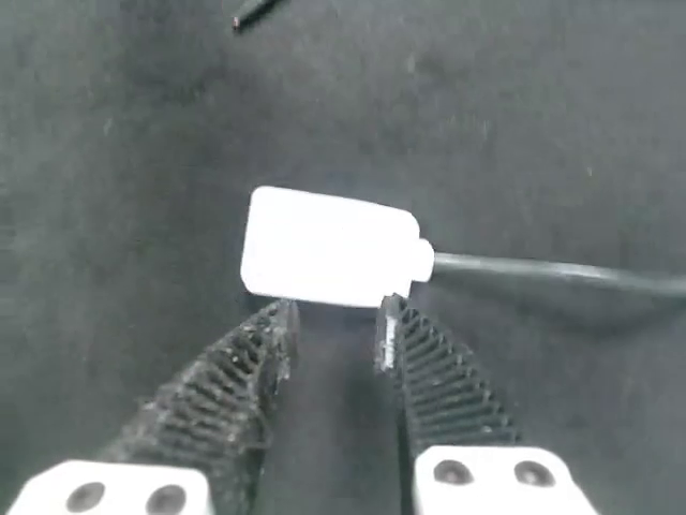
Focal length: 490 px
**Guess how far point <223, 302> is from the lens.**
161 millimeters.

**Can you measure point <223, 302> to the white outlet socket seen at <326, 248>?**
41 millimeters.

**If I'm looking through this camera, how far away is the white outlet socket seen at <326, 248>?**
148 millimeters.

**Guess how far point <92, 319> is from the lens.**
157 millimeters.

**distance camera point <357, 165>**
163 millimeters.

